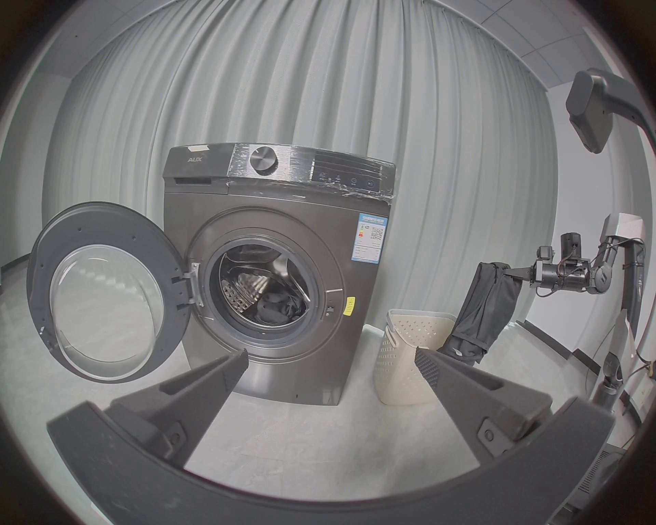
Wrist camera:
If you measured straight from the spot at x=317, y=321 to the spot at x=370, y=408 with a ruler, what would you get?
about 509 mm
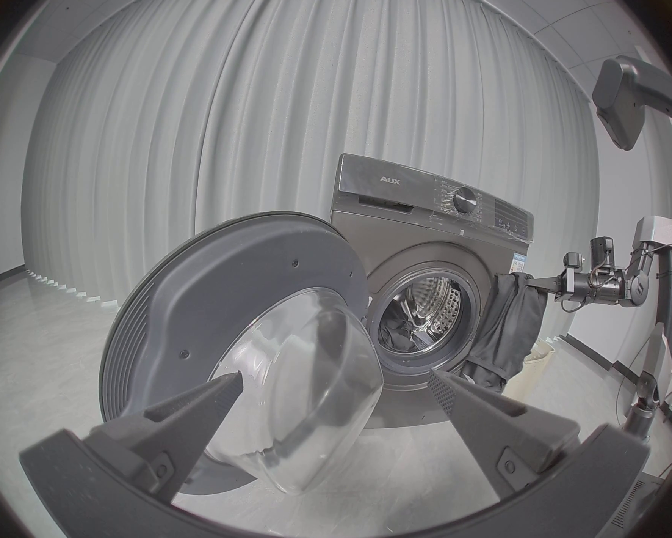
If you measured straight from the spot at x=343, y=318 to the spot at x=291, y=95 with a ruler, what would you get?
about 1037 mm
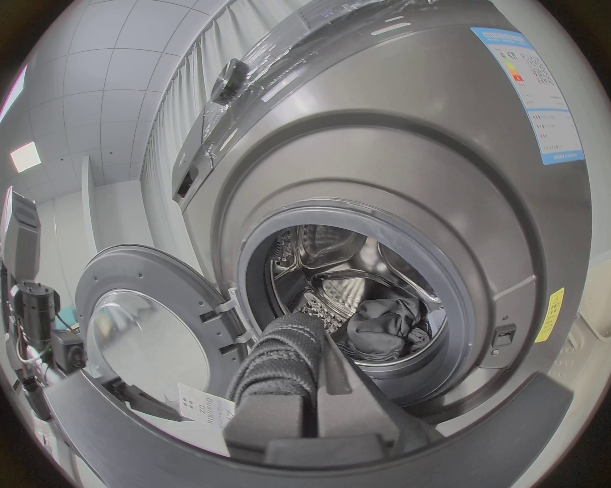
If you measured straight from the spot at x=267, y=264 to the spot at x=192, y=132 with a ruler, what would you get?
about 279 mm
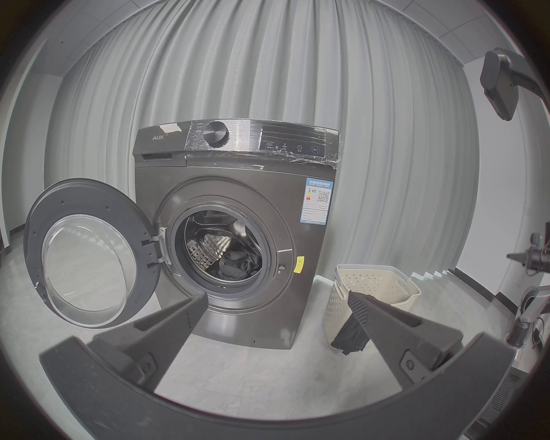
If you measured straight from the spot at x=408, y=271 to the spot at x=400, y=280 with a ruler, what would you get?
about 733 mm
